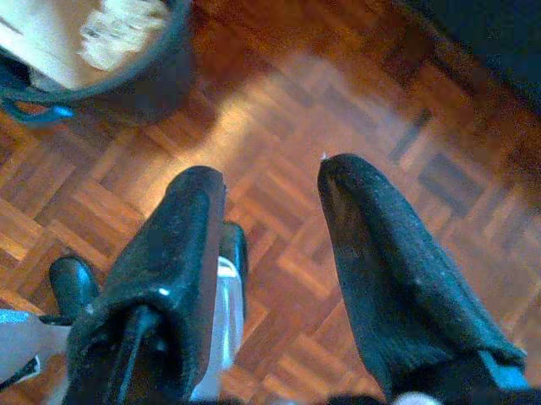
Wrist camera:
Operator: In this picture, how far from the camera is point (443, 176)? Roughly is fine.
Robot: 26 in
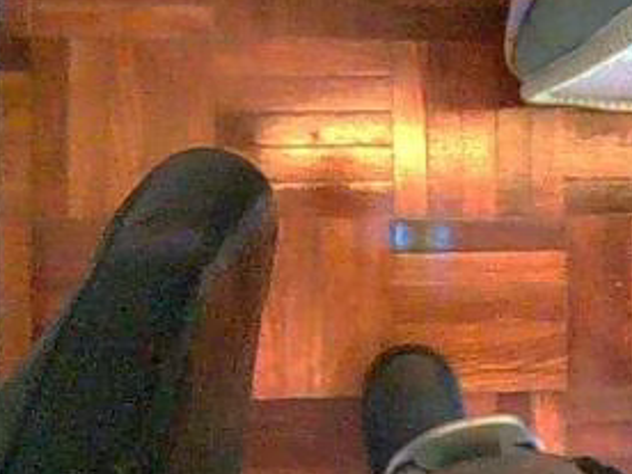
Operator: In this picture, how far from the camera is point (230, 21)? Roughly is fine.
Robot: 25 in
